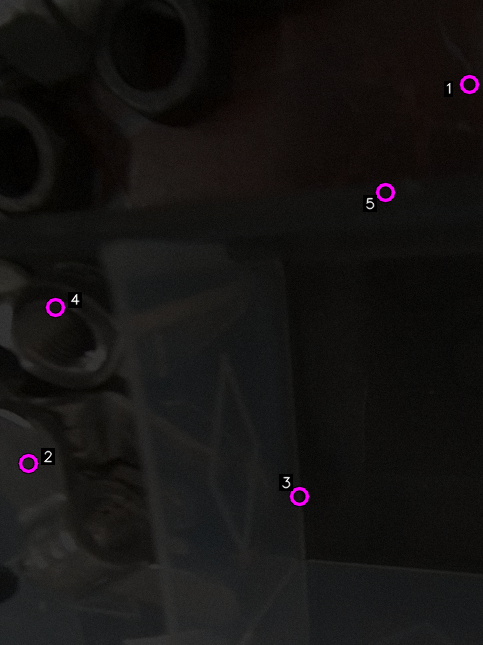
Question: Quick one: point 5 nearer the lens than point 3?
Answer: Yep.

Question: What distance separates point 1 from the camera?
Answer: 0.117 m.

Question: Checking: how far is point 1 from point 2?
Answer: 0.099 m.

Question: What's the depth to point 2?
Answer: 0.116 m.

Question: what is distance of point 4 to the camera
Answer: 0.111 m.

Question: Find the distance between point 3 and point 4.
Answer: 0.062 m.

